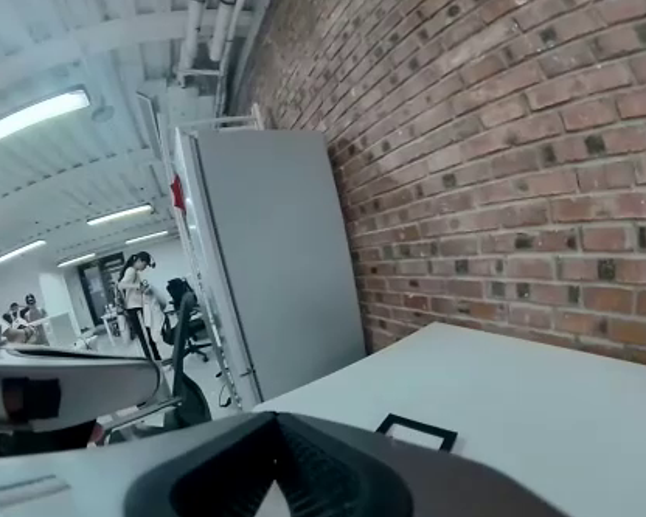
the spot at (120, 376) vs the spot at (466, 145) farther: the spot at (466, 145)
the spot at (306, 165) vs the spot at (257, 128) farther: the spot at (257, 128)
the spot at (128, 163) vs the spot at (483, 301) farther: the spot at (128, 163)
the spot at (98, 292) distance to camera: 2.69 metres
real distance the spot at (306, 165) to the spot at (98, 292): 4.05 metres
